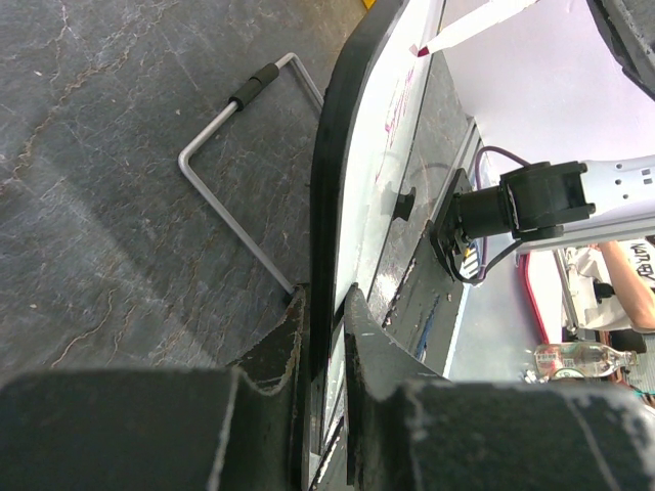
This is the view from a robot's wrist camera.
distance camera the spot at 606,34 ~0.188 m
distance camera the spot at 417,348 ~0.388 m
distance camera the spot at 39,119 ~0.156 m
